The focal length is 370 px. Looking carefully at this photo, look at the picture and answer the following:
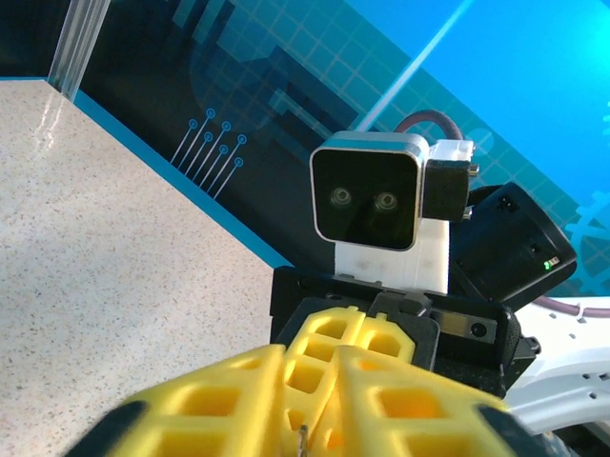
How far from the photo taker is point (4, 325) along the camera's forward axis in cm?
35.1

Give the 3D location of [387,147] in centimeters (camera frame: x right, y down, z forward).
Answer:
(3.0, -2.9, 13.3)

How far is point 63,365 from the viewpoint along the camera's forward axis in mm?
357

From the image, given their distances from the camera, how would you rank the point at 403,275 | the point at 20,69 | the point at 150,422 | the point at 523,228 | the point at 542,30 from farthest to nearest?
the point at 20,69
the point at 542,30
the point at 523,228
the point at 403,275
the point at 150,422

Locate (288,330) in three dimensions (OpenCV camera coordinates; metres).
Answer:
(-0.006, 0.036, 0.131)

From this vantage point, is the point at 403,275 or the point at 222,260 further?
the point at 222,260

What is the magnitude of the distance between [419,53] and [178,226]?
460mm

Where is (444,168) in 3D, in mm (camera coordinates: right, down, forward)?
(51, -22, 135)

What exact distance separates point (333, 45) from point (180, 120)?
312mm

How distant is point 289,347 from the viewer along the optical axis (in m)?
0.123

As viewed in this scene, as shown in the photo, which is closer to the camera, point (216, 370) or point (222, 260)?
point (216, 370)

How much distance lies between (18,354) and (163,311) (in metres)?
0.155

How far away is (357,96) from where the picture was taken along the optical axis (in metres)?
0.597

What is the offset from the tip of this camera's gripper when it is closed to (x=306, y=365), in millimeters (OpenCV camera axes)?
(-1, 9, 23)

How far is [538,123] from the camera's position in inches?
21.38

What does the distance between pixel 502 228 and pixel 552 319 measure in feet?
0.459

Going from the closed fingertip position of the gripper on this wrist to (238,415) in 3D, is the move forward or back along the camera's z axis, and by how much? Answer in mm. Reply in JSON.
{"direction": "back", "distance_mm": 33}

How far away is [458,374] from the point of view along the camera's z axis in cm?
14.4

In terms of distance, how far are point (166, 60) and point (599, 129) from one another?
0.699m

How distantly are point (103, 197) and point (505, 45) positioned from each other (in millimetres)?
619

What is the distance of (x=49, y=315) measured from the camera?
382 millimetres

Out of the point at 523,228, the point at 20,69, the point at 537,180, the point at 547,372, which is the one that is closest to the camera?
the point at 523,228

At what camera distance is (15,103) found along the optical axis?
1.881 feet

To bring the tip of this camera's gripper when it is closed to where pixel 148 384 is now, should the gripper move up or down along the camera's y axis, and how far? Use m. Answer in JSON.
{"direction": "down", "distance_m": 0.133}

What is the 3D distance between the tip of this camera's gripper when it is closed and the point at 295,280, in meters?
0.076

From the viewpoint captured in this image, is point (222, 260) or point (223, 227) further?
point (223, 227)

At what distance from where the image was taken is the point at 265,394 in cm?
6.6
